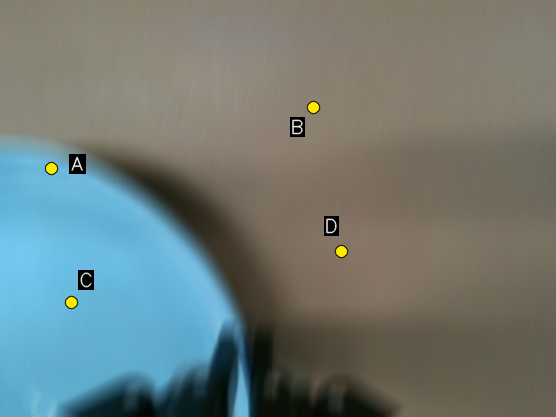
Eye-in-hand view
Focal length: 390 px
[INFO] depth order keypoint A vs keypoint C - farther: keypoint C
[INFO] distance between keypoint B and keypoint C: 5.8 inches
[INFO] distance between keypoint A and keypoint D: 4.9 inches
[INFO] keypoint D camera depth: 6.2 inches
